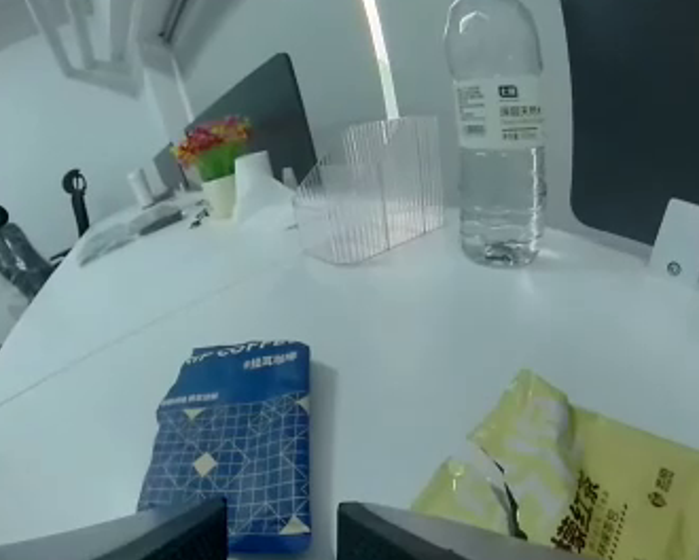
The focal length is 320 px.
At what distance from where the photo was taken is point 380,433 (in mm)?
128

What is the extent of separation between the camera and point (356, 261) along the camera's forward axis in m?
0.29

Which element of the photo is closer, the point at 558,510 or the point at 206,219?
the point at 558,510

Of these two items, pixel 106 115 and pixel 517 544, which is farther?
pixel 106 115

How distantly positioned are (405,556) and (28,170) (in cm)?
332.0

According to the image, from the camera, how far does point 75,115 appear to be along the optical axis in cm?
201.7

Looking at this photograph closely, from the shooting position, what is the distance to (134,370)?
19.2cm

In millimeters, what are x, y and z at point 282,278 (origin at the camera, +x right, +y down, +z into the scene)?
(-60, -2, 289)

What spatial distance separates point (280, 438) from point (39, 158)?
3.25 metres

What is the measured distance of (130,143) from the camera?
2.35 metres

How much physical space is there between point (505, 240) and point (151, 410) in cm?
26.7

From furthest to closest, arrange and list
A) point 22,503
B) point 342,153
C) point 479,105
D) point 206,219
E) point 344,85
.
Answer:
1. point 344,85
2. point 206,219
3. point 342,153
4. point 479,105
5. point 22,503

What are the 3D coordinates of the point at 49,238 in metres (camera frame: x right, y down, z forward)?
(-2.511, -0.490, 2.051)

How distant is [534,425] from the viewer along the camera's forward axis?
0.11 meters

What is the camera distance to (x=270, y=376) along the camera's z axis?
0.463 ft

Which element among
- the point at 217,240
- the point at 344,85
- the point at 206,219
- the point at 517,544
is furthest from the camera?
the point at 344,85

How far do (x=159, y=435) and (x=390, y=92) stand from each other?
2.714 ft

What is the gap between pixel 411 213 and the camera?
1.027ft

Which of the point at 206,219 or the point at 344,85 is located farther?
the point at 344,85

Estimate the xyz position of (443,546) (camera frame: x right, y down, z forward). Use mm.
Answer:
(27, 65, 64)

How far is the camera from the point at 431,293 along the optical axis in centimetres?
22.8

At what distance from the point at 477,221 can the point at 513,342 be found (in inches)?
4.15

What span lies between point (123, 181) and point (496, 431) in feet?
10.36
